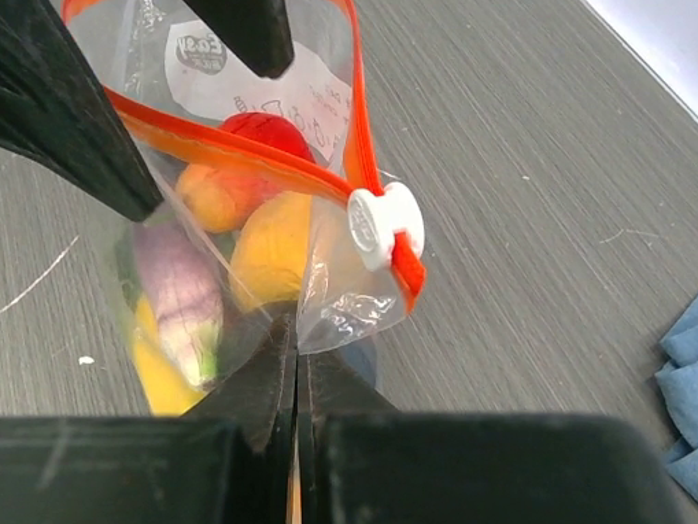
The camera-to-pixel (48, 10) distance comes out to 9.1 cm.
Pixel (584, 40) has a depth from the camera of 59.3 cm.
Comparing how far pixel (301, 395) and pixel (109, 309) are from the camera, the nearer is pixel (301, 395).
